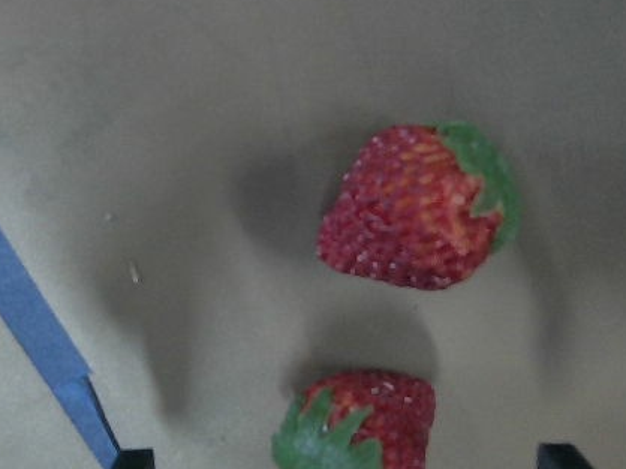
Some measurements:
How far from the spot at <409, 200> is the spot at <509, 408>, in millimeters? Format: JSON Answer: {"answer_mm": 76}
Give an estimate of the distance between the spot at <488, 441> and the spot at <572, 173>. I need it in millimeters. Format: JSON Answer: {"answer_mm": 70}
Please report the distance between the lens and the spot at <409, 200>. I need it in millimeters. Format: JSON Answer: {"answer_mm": 125}
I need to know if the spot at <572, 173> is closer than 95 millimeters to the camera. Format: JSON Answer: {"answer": false}
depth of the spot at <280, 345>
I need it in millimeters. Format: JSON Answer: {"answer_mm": 159}
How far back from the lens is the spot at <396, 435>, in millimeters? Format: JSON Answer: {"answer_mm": 143}
